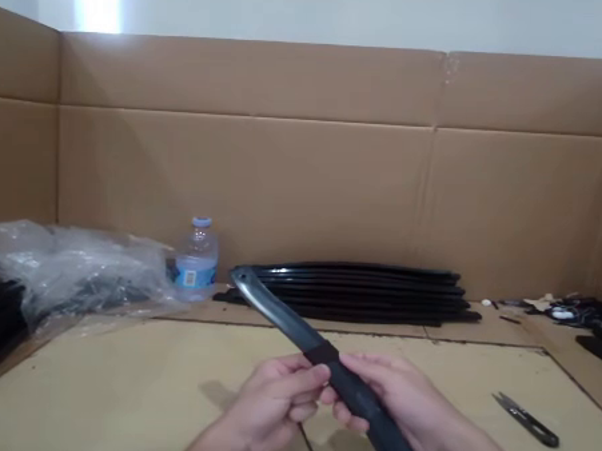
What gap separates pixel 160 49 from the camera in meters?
0.727

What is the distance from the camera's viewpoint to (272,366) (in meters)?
0.440

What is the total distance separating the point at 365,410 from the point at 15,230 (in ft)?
2.096

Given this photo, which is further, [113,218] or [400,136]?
[113,218]

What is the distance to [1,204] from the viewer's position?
2.428 ft

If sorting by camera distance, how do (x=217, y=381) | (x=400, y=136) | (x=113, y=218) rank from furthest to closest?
1. (x=113, y=218)
2. (x=400, y=136)
3. (x=217, y=381)

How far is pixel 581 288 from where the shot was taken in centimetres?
84.7

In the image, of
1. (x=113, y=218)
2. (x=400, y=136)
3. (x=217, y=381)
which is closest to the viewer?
(x=217, y=381)

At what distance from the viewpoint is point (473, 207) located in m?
0.801

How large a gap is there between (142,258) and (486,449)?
23.90 inches

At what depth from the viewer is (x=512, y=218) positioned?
811mm

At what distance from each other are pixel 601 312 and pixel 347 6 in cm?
85.2

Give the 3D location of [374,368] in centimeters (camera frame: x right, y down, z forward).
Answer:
(6.5, 16.4, 39.5)

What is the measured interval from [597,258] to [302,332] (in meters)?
0.702

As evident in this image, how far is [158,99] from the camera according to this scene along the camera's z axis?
764 millimetres

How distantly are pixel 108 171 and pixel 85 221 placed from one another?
0.148m

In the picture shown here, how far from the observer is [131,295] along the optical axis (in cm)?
71.9

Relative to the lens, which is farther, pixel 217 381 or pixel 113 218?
pixel 113 218

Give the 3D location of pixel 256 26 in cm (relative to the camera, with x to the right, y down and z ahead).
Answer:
(-7.5, -43.8, 65.1)

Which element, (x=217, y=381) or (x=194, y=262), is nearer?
(x=217, y=381)

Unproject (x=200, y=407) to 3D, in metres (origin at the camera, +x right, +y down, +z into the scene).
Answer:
(-0.112, 0.268, 0.521)

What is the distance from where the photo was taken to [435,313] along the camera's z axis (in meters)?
0.771

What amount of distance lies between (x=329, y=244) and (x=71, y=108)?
1.996 ft
